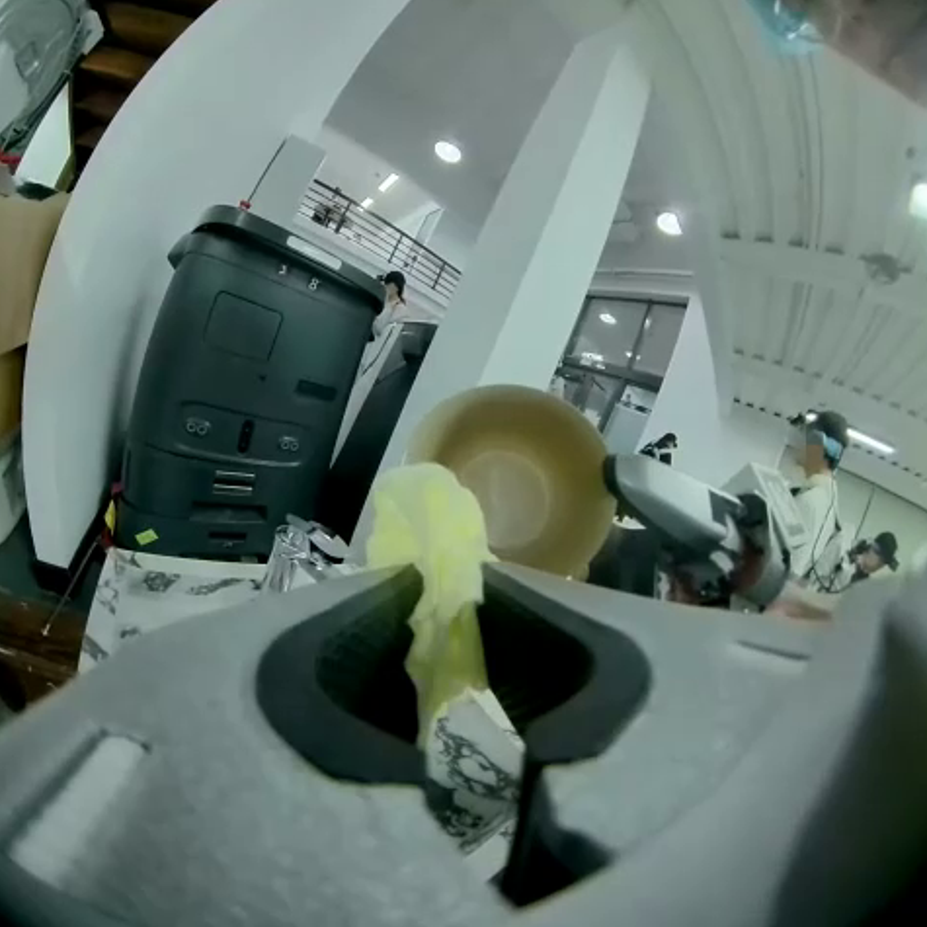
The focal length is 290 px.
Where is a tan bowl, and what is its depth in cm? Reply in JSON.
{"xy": [516, 445], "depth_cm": 18.0}
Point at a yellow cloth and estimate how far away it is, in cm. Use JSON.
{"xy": [430, 523], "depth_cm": 10.4}
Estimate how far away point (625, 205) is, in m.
3.790
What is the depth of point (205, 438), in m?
0.575
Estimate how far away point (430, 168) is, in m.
4.120
